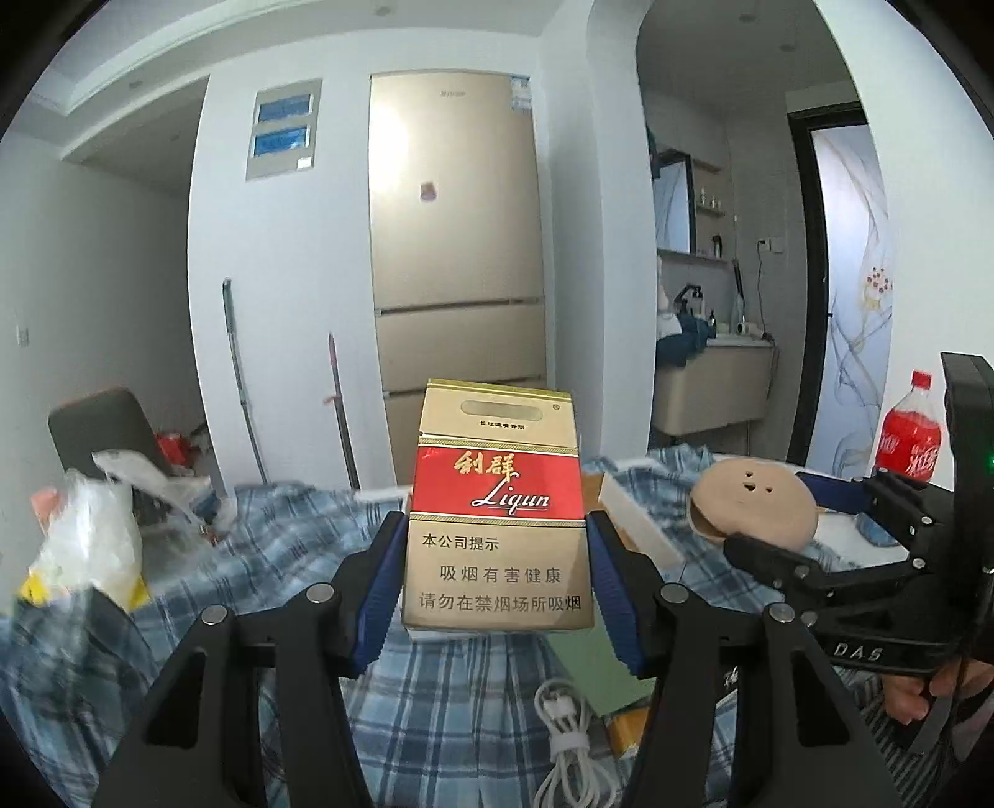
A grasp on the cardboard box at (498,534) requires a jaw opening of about 2.1 inches.
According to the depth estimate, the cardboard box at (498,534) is 4.3 inches from the camera.
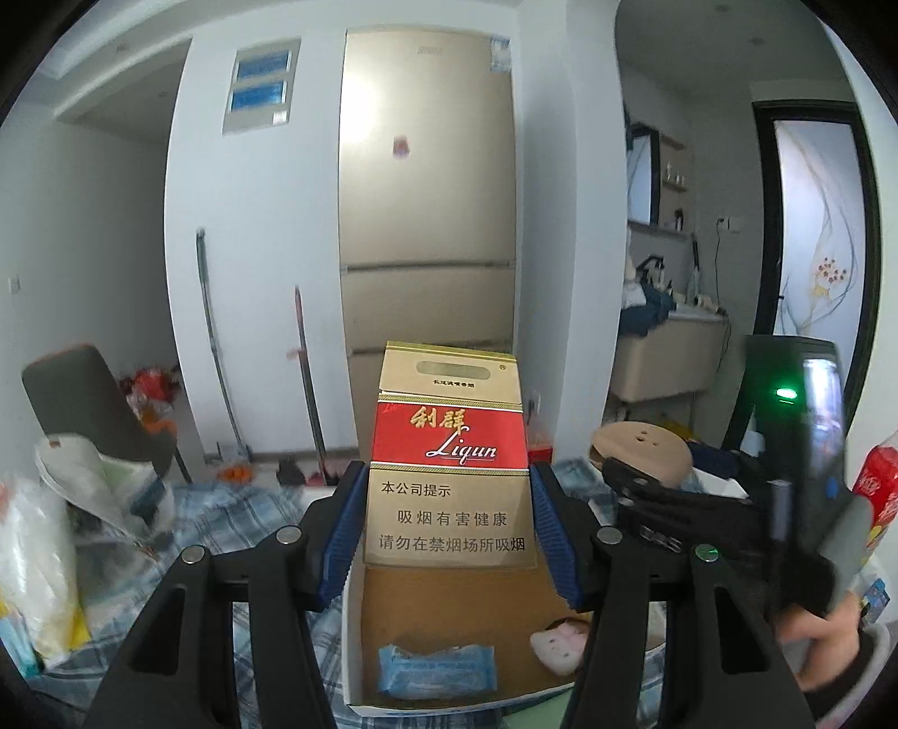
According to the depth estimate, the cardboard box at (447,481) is 4.3 inches from the camera.
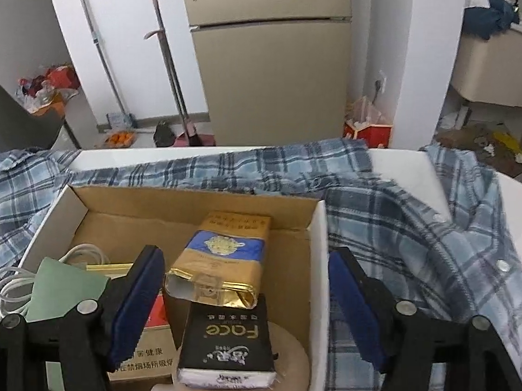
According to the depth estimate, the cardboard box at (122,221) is 10.2 inches from the camera.
